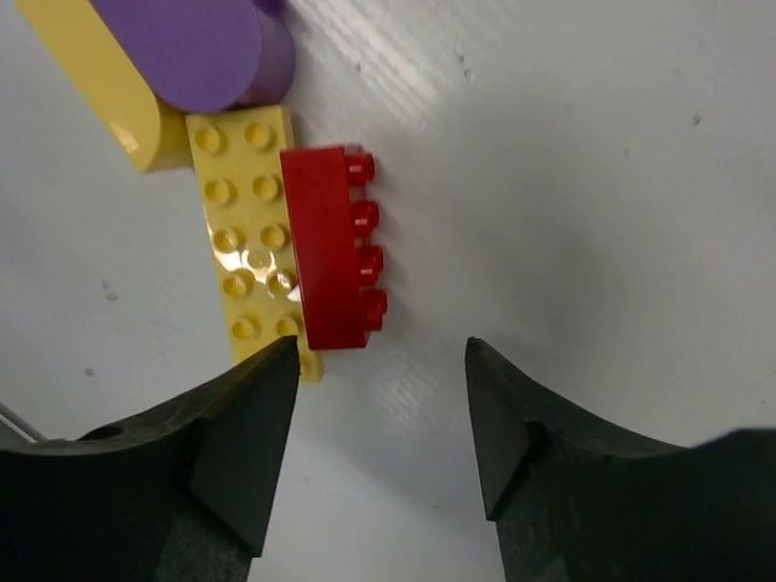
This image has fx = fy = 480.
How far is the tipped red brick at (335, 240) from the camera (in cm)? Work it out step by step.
Physical size ≈ 6.2 cm
Edge pixels: (326, 148), (347, 348)
Size in the image = sqrt((347 - 326)^2 + (348 - 148)^2) = 201 px
Depth = focal length * physical size / size in the image = 480 * 6.2 / 201 = 14.8 cm
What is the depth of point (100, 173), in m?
0.175
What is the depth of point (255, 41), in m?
0.128
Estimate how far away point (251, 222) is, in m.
0.155
